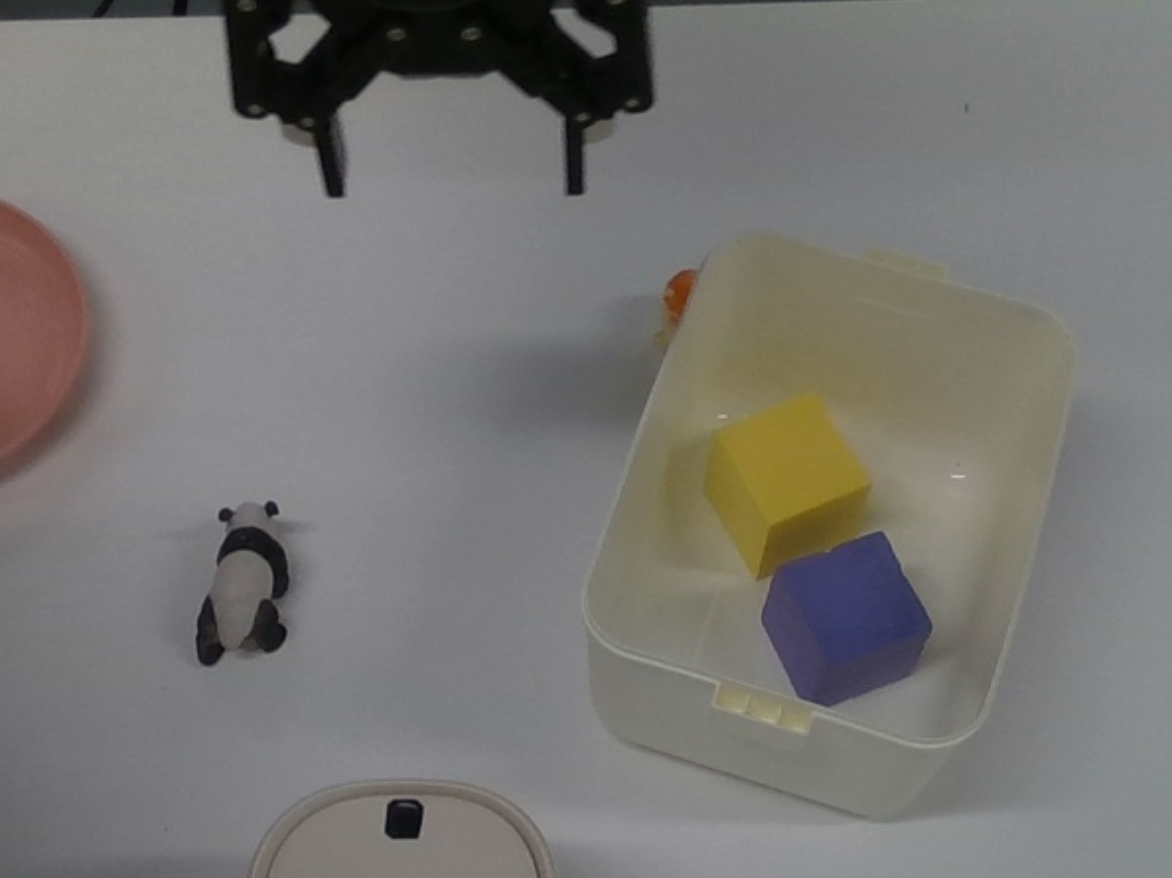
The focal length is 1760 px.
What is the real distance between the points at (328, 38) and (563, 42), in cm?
8.4
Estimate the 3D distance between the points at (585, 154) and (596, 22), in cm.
6.9
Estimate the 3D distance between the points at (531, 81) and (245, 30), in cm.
9.9
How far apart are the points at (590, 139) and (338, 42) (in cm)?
9.8
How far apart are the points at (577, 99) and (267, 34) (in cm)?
11.0
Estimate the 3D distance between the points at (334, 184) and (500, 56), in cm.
9.6
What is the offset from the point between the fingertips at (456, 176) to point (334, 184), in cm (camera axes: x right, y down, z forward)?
-4.6, 0.6, -1.1
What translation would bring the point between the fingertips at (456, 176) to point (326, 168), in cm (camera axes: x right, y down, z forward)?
-4.8, 0.2, -1.8
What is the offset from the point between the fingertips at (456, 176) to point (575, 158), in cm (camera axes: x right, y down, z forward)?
4.6, 0.0, -2.4
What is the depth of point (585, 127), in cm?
65.0
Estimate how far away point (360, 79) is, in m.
0.616
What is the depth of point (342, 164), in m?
0.675
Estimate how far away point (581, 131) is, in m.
0.646
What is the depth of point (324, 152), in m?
0.656
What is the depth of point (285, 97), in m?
0.637
